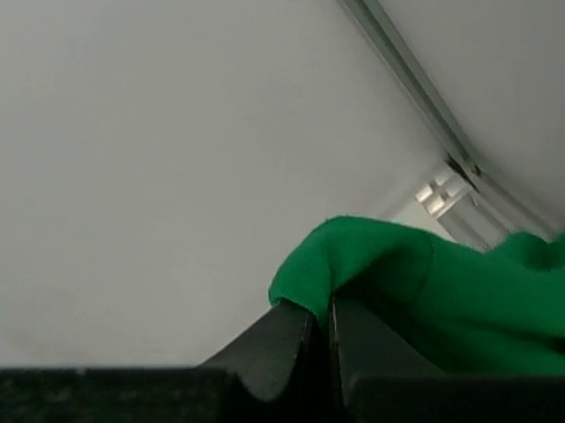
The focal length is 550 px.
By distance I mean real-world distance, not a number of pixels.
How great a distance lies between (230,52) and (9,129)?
0.231 m

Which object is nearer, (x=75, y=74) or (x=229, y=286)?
(x=75, y=74)

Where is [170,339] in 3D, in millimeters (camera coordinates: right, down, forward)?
(-153, 176, 781)

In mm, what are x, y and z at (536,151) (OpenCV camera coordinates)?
(237, -56, 496)

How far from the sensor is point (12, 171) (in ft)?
1.912

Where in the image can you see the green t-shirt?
(495, 281)

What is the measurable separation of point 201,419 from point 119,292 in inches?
27.90

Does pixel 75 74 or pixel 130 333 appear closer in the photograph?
pixel 75 74

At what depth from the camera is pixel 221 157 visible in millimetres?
652

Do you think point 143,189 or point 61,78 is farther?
point 143,189

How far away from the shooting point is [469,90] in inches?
20.95

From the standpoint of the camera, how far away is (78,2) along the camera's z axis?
51.7cm

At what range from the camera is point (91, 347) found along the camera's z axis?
2.432 feet

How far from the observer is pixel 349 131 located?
2.263 ft

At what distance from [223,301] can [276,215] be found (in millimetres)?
149

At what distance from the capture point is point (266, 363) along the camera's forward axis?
8.1 centimetres

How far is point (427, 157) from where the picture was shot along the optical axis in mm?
756

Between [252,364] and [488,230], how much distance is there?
2.103 ft
